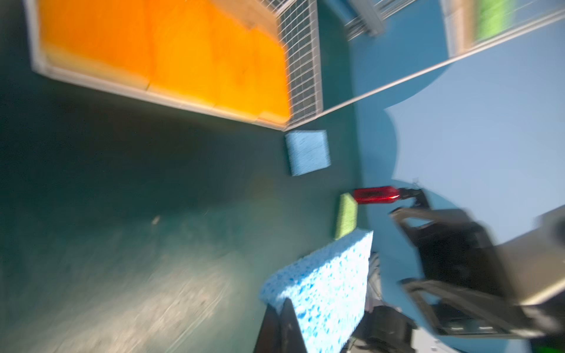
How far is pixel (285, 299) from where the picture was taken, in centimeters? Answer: Approx. 9.1 cm.
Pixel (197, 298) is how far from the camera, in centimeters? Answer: Approx. 24.1 cm.
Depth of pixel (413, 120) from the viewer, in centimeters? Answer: Approx. 60.3 cm.
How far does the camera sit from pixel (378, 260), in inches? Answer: Approx. 28.9 in.
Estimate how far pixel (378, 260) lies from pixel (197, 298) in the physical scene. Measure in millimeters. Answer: Approx. 689 mm.
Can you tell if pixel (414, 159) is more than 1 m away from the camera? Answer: No.
